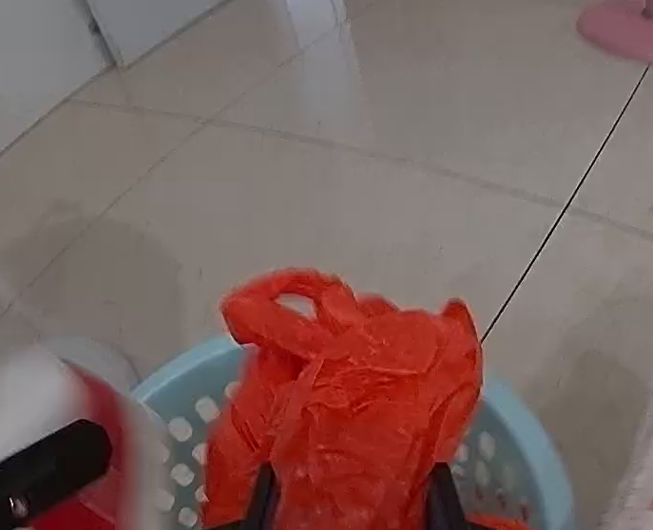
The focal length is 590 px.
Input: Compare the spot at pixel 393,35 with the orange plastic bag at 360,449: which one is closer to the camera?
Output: It looks like the orange plastic bag at 360,449 is nearer.
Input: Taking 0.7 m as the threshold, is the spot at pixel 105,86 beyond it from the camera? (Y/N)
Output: Y.
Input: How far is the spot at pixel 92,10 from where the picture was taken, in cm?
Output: 160.2 cm or so.
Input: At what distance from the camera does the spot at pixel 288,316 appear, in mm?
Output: 151 mm, roughly.
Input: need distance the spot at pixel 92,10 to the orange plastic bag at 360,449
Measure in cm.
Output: Roughly 186.3 cm.
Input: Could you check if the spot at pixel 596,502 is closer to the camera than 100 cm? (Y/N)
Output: Y.
